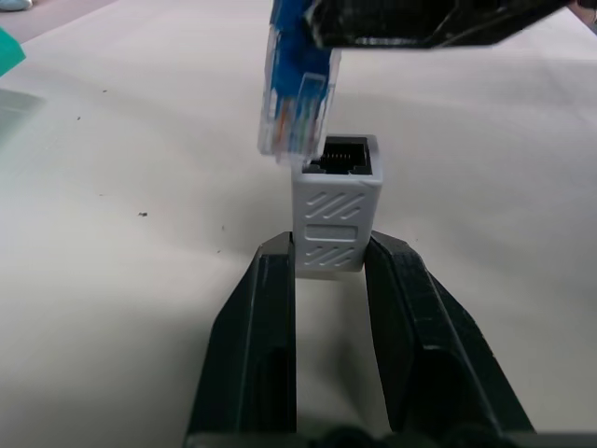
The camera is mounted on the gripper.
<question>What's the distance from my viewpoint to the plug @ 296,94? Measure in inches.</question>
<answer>Close to 2.6 in.</answer>
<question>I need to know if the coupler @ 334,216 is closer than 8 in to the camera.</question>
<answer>yes</answer>
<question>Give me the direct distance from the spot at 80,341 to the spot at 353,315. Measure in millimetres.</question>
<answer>70 mm or so.</answer>
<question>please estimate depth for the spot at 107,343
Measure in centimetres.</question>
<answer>Around 9.3 cm.</answer>
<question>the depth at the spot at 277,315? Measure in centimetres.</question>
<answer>That's 6.5 cm.</answer>
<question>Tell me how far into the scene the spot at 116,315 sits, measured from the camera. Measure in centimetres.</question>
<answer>9.9 cm from the camera.</answer>
